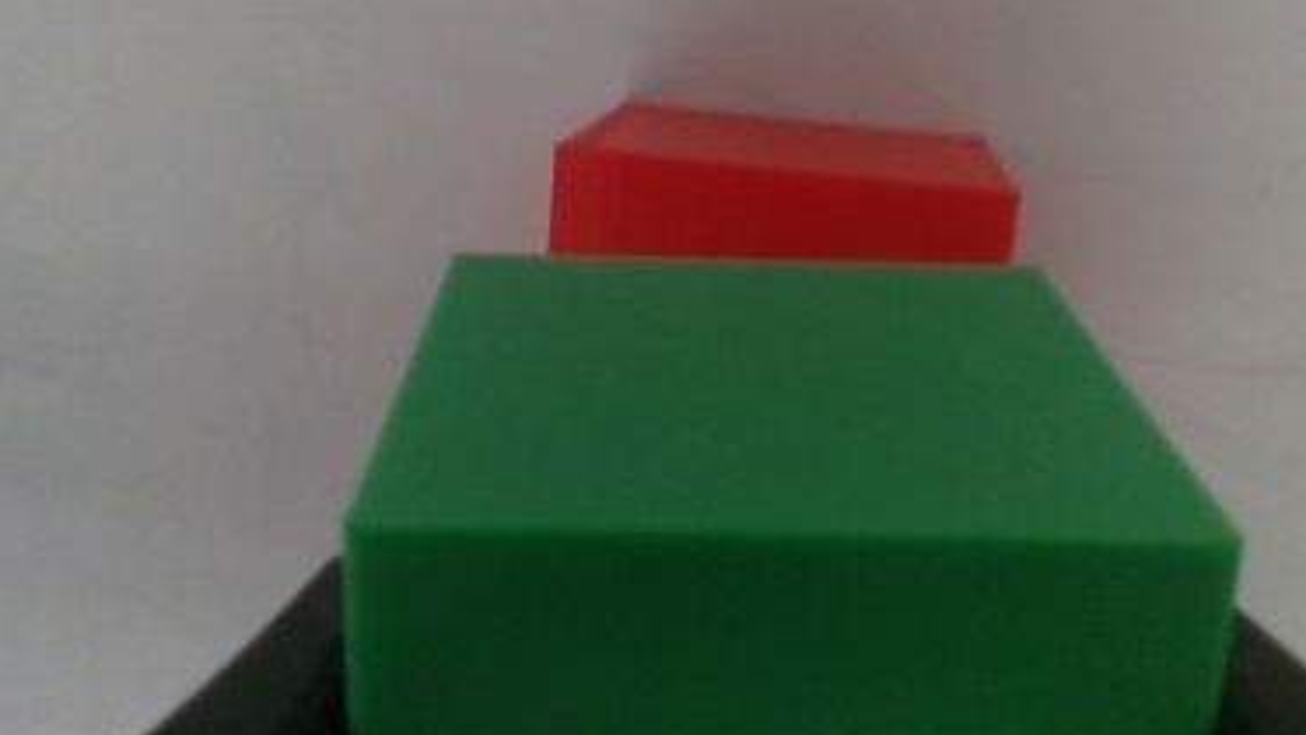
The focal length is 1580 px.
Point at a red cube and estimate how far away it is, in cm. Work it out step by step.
Pixel: (681, 180)
Edge pixels: (555, 177), (1014, 187)
Size in the image = sqrt((1014 - 555)^2 + (187 - 177)^2) = 459 px
Physical size ≈ 5.1 cm
Depth = focal length * physical size / size in the image = 1580 * 5.1 / 459 = 17.6 cm
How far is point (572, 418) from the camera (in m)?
0.11
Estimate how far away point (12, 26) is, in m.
0.22
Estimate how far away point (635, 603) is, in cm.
9.7
